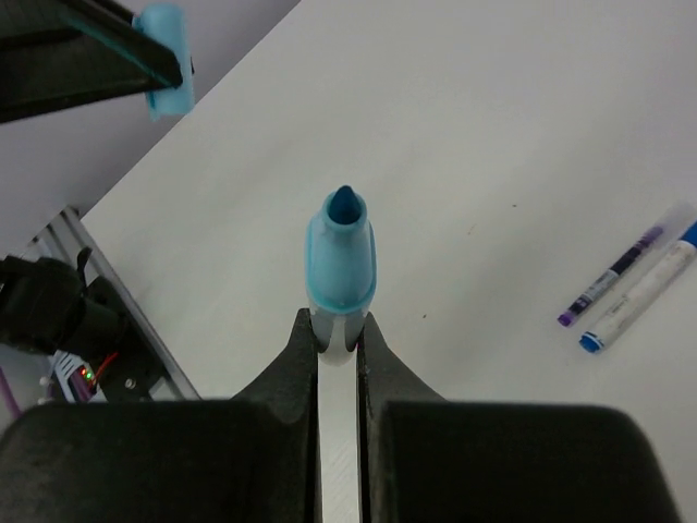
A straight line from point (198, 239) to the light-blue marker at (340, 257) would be 0.494 m long.
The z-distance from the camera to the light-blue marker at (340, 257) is 0.089 m.
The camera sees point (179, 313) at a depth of 0.498 m.
